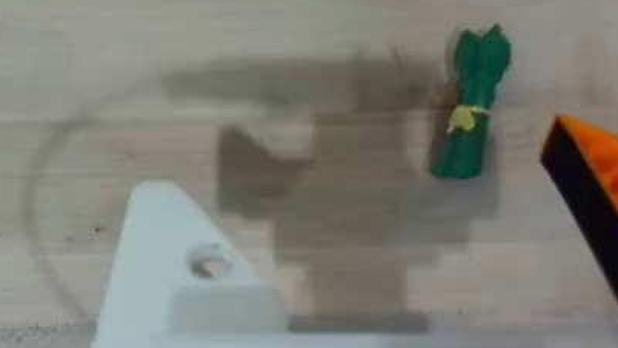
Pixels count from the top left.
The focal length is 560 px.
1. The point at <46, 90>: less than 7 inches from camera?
No
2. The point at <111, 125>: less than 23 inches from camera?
Yes
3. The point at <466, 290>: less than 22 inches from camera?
Yes
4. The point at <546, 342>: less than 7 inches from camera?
No
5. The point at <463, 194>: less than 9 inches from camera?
No
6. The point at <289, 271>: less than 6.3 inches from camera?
No
